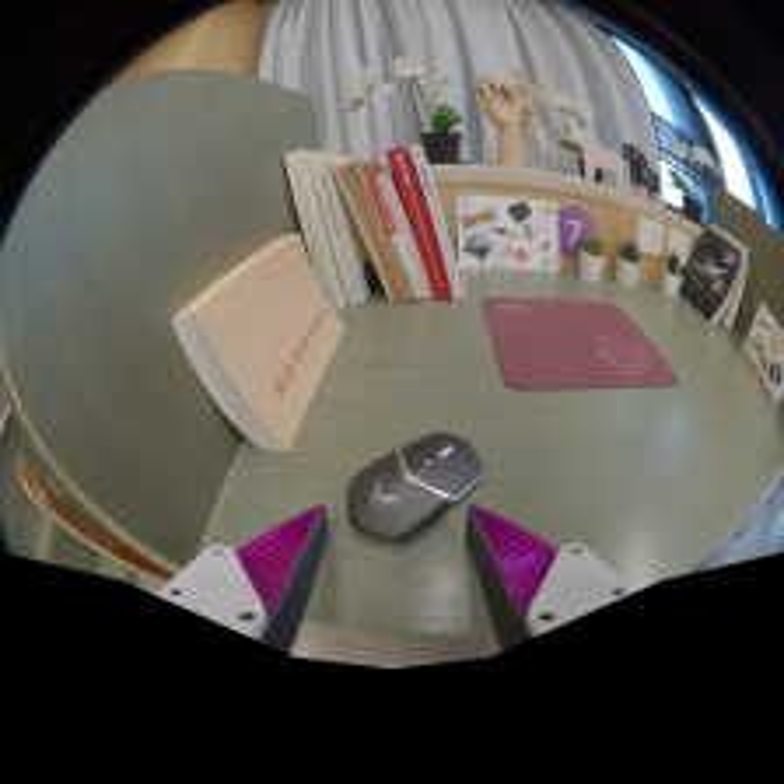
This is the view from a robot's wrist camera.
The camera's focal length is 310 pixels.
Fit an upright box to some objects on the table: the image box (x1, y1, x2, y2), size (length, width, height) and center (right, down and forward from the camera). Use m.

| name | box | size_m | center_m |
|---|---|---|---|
| black computer mouse | [346, 434, 483, 539] | [0.101, 0.054, 0.030] | [0.017, 0.070, 0.211] |

